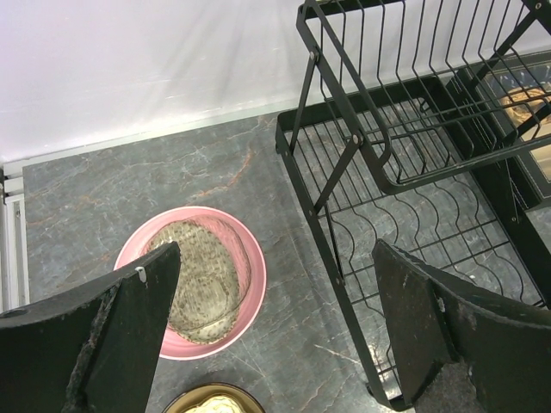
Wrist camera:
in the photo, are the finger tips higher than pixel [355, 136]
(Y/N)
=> N
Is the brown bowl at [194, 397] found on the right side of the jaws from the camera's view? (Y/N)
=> N
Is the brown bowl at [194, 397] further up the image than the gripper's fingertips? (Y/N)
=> N
